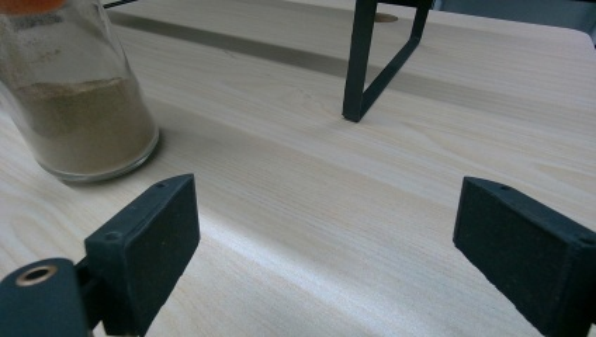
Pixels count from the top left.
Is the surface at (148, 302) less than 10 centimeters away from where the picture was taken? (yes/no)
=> Yes.
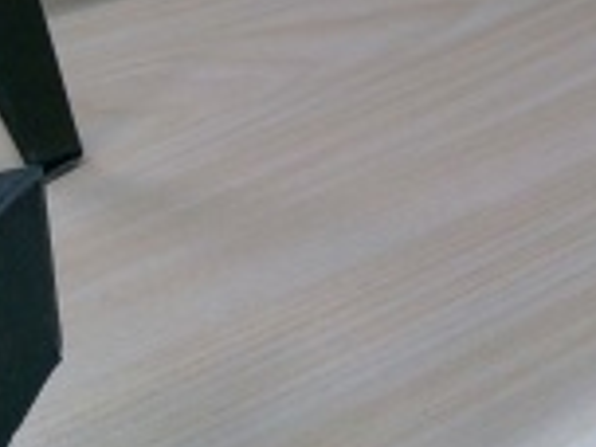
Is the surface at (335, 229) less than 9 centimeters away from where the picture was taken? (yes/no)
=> No.
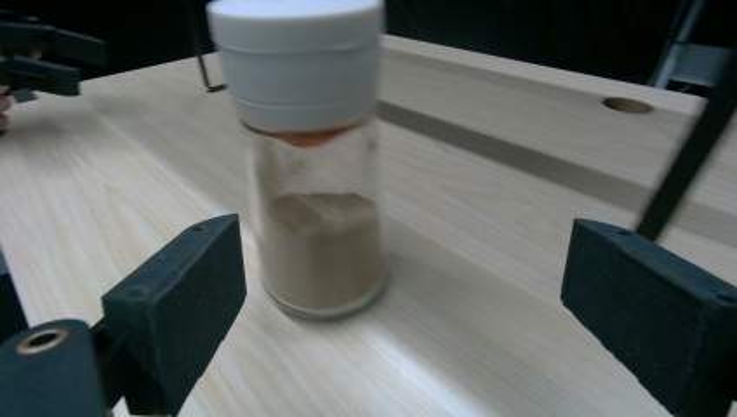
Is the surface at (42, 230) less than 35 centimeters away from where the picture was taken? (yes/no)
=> Yes.
